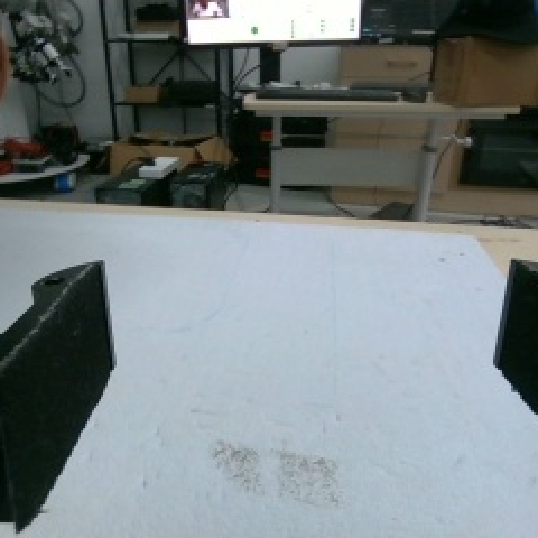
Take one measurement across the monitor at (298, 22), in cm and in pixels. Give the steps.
Actual size ≈ 59.2 cm
Opposite edges: (187, 22), (359, 22)
Apparent size = 359 - 187 = 172 px
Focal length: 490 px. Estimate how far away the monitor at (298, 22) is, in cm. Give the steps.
Distance from the camera = focal length * actual size / apparent size = 490 * 59.2 / 172 = 168.7 cm
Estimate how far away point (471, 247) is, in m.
0.407
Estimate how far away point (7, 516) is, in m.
0.066
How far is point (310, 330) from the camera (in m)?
0.291
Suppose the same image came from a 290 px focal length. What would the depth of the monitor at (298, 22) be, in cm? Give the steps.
Distance from the camera = focal length * actual size / apparent size = 290 * 59.2 / 172 = 99.8 cm
